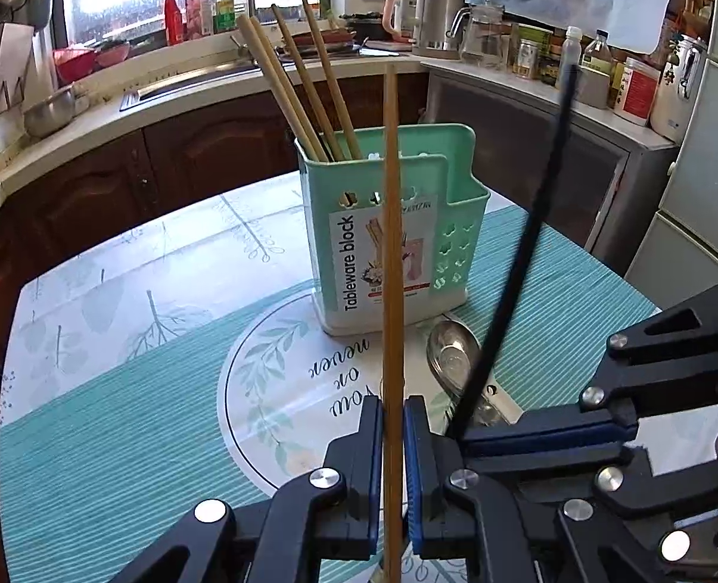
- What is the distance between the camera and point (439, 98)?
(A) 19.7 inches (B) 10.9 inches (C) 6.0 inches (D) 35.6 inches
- D
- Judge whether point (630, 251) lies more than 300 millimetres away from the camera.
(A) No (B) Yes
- B
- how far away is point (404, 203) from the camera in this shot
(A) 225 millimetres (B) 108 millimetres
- A
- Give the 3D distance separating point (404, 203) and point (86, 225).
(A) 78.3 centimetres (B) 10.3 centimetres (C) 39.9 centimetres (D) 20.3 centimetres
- A
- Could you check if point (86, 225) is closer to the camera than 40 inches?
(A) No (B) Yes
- B
